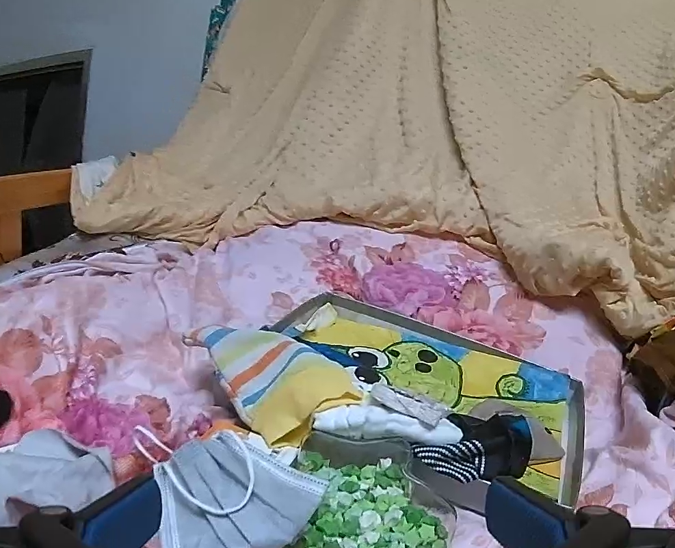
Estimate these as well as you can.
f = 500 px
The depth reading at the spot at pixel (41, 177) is 69.4 cm.
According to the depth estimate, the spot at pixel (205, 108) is 111.5 cm from the camera.
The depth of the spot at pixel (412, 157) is 83.1 cm.
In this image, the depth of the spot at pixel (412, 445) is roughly 38.2 cm.
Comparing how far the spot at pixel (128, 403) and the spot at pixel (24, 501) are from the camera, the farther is the spot at pixel (128, 403).
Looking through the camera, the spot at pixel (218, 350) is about 44.5 cm away.
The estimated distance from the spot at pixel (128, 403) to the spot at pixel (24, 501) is 17.6 cm.
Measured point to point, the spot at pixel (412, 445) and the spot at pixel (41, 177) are 67.8 cm apart.
